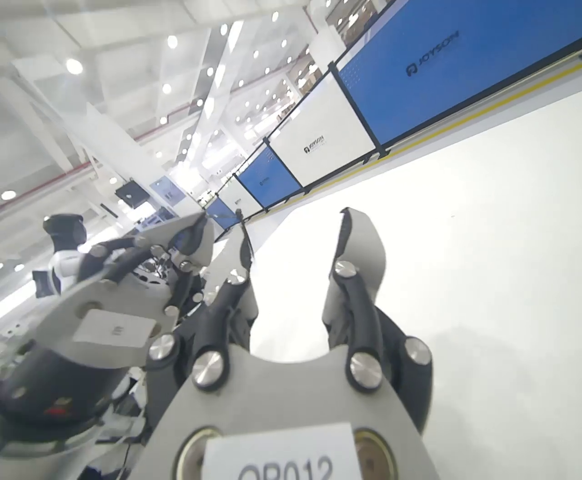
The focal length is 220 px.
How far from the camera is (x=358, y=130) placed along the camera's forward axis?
7.370ft

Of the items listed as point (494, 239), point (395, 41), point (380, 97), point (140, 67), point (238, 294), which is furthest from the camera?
point (140, 67)

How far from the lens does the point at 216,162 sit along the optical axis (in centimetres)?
646.6

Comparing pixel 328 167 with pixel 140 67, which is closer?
pixel 328 167

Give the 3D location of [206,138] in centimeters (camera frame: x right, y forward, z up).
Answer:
(-271.8, 635.7, 282.9)

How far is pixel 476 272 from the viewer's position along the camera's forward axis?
19.5cm

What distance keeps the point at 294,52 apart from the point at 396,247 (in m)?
8.849

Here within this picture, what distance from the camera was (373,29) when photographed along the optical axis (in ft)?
5.402

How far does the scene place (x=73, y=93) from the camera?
3726 millimetres

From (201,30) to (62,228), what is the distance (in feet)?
19.602

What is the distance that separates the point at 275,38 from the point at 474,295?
28.813 feet

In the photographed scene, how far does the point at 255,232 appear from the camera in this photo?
3543mm

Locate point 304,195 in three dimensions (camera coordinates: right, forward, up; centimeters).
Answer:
(16.7, 313.8, 51.3)

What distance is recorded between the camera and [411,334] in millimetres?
190

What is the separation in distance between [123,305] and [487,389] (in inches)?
9.78

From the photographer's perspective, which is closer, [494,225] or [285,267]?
[494,225]

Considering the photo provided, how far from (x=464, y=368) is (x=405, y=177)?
1.127ft

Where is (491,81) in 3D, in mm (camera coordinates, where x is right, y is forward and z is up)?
(1448, 1504, 1090)

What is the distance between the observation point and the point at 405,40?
1.598m

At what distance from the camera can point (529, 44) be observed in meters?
1.294

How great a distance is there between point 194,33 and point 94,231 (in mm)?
5733

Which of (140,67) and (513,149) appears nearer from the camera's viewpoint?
(513,149)

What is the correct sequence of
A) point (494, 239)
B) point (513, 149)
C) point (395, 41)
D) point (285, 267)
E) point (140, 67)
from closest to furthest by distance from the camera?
point (494, 239)
point (513, 149)
point (285, 267)
point (395, 41)
point (140, 67)
